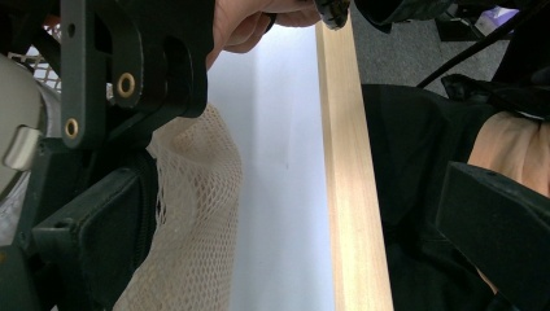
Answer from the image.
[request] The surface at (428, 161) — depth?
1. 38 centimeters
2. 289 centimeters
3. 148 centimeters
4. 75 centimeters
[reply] 1
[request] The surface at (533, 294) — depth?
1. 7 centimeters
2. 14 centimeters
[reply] 1
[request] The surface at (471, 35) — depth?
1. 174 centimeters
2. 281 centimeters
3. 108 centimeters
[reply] 3
